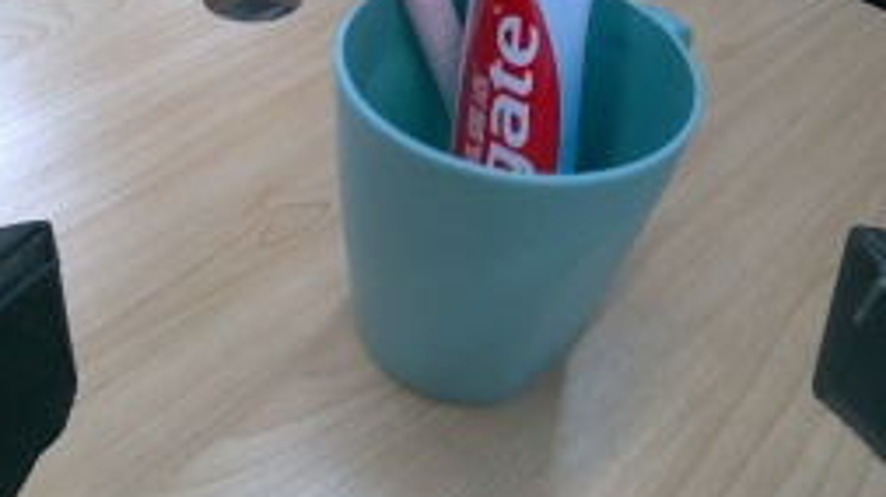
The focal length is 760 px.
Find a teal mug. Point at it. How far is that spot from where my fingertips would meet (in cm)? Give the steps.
Where the fingertips would meet: pixel (463, 272), depth ~ 11.2 cm
Teal mug: pixel (485, 250), depth ~ 17.2 cm
Ahead = object depth - fingertip depth = 17.2 - 11.2 = 6.0 cm
Right of the fingertips ~ 1.0 cm
Down from the fingertips ~ -0.4 cm
Total distance = sqrt(ahead**2 + right**2 + down**2) = sqrt(6.0**2 + 1.0**2 + (-0.4)**2) = 6.1 cm
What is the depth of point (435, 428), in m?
0.226
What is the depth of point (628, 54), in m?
0.204
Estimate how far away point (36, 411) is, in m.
0.083
